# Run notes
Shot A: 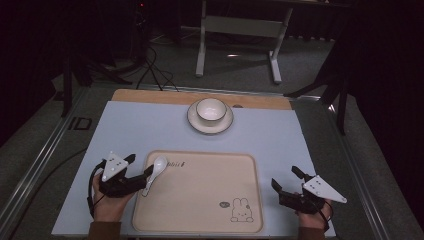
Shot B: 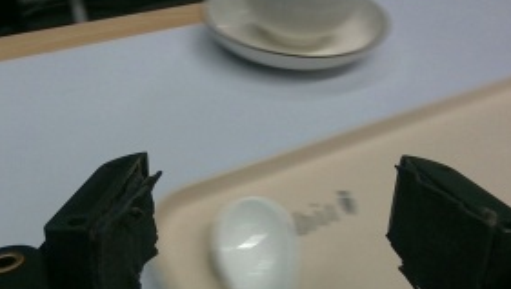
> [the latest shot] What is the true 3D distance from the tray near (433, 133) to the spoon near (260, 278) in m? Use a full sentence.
Measured point to point, the tray near (433, 133) and the spoon near (260, 278) are 0.194m apart.
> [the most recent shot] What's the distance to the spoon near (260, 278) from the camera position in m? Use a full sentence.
The distance from the camera to the spoon near (260, 278) is 0.200m.
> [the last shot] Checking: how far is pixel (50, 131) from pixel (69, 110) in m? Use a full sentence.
Between pixel (50, 131) and pixel (69, 110), the distance is 0.029m.
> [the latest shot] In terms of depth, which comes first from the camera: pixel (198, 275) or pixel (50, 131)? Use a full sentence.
Between pixel (50, 131) and pixel (198, 275), the nearer to the camera turns out to be pixel (198, 275).
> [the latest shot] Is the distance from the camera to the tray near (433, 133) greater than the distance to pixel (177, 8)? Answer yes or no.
No
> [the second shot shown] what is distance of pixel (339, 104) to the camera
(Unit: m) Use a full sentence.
The camera is separated from pixel (339, 104) by 0.342m.
